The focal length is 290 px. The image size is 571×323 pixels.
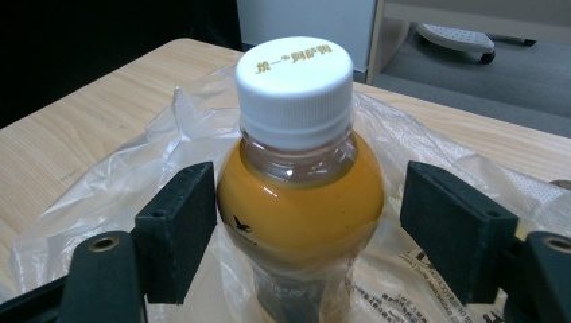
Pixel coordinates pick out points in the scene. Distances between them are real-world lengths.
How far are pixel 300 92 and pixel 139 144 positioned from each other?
153 mm

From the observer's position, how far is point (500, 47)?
1601mm

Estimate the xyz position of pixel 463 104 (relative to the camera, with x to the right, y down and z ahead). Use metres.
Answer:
(0.792, -0.252, 1.288)

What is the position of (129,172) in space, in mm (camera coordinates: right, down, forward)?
(-91, 7, 172)

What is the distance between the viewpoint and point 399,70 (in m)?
1.509

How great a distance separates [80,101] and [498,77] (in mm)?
1699

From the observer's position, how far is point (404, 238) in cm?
13.9

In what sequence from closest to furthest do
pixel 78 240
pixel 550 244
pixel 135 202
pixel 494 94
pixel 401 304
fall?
pixel 550 244
pixel 78 240
pixel 135 202
pixel 401 304
pixel 494 94

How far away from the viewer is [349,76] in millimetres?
69

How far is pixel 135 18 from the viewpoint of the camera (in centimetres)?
117.7

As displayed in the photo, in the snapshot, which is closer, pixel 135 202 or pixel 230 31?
pixel 135 202

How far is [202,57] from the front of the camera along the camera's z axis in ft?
1.452

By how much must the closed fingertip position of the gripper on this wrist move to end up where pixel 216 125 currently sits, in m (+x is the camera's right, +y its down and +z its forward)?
(-0.052, -0.029, 0.071)

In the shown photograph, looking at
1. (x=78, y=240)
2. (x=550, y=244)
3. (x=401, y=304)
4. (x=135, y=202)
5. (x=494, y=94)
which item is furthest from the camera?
(x=494, y=94)

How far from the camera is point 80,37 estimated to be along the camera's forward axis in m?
1.058

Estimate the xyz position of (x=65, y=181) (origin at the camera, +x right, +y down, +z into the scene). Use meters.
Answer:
(-0.212, 0.019, 0.281)

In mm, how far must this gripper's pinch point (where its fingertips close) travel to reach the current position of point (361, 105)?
97

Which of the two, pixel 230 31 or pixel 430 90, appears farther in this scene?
pixel 230 31

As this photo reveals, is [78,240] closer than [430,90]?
Yes

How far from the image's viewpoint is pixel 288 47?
76 mm

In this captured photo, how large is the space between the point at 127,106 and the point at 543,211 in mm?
400

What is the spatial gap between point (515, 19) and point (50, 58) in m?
1.623

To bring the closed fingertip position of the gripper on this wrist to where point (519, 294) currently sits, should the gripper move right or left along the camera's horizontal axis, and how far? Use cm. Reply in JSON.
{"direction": "right", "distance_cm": 4.1}

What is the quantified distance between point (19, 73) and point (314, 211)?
1309 mm

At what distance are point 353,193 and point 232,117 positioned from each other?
138 mm

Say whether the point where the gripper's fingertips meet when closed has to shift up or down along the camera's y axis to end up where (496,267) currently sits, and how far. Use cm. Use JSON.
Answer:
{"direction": "down", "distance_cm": 1.9}

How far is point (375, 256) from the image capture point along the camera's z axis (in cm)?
20.7
